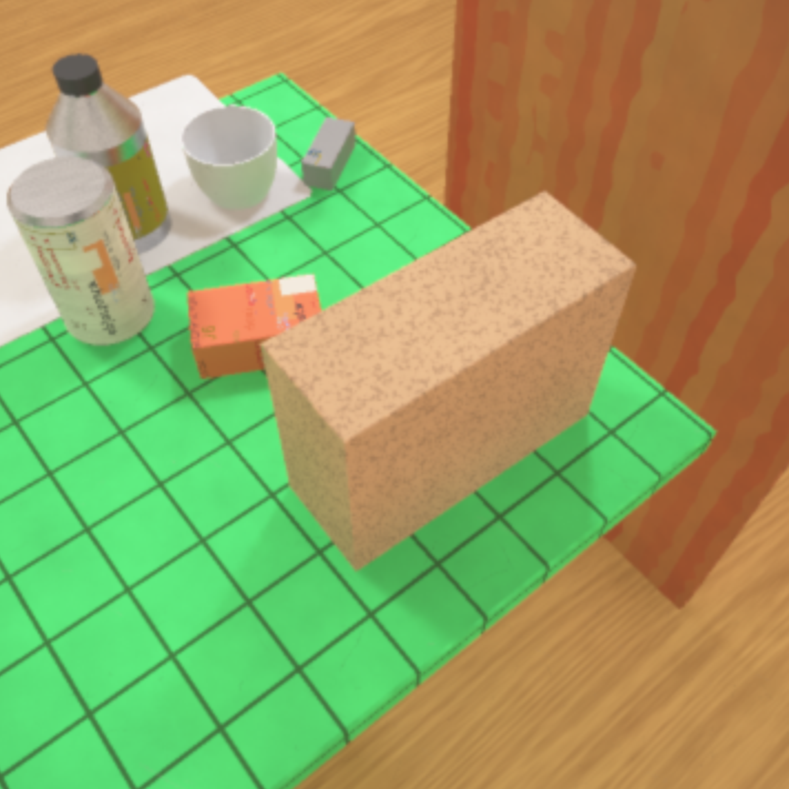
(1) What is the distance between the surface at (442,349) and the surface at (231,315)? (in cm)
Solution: 22 centimetres.
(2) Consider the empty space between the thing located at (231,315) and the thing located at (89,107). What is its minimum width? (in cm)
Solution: 9 centimetres.
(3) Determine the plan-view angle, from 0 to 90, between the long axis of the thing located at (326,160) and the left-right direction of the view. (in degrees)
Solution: 74 degrees.
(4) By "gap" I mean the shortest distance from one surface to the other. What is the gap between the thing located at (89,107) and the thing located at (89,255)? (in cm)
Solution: 3 centimetres.
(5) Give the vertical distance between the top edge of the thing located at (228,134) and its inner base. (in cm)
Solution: 5 centimetres.
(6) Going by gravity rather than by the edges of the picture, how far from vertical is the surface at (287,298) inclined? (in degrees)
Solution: 90 degrees.
